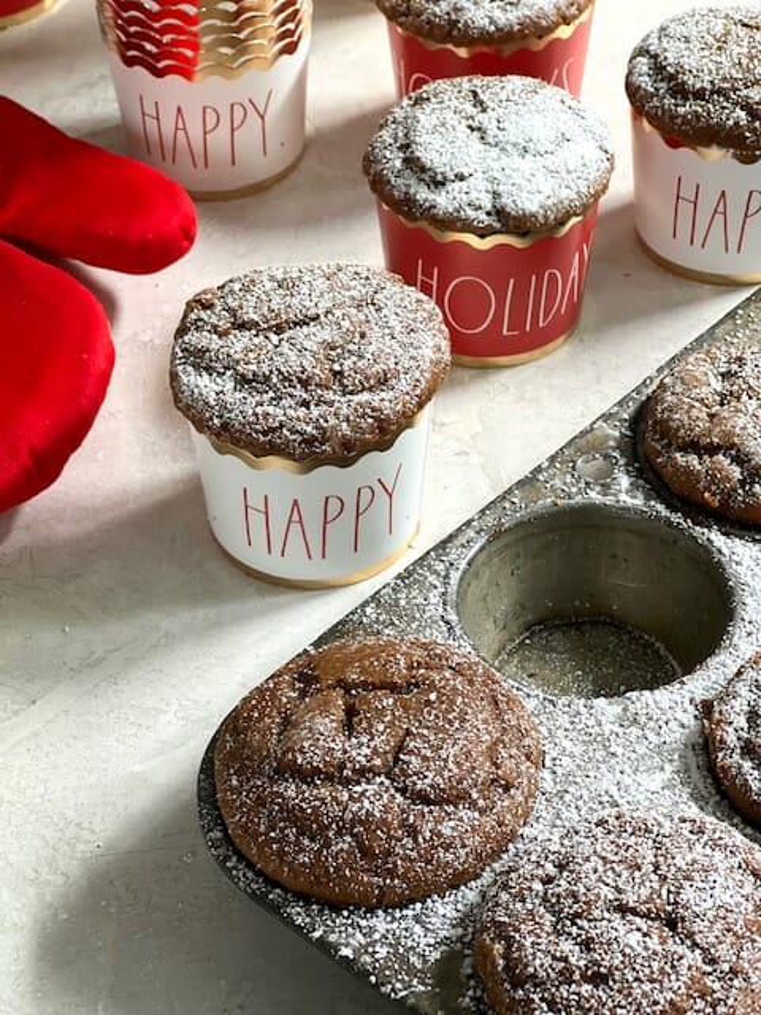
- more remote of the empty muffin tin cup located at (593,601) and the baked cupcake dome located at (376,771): The empty muffin tin cup
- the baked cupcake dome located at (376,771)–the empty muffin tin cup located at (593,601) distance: 0.119 m
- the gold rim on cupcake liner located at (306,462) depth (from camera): 0.616 m
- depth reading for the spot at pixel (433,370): 0.626 m
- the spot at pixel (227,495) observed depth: 0.640 m
